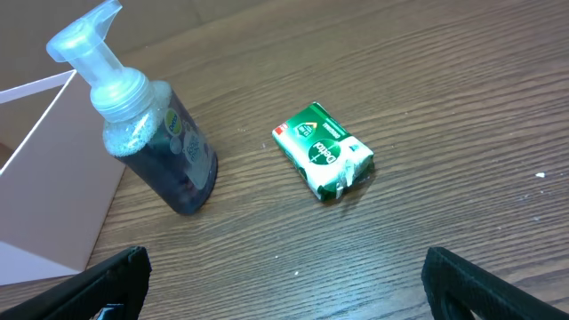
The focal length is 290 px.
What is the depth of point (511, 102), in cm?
25.7
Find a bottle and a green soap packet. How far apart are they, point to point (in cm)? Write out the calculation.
Bottle: at (153, 136), depth ≈ 21.6 cm
Green soap packet: at (331, 156), depth ≈ 23.8 cm
Offset in the image plane ≈ 13.8 cm
Depth offset = 23.8 − 21.6 = 2.2 cm
Distance = √(offset in the image plane² + depth offset²) = √(13.8² + 2.2²) = 14.0 cm
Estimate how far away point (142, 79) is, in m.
0.212
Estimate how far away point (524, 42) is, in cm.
29.9
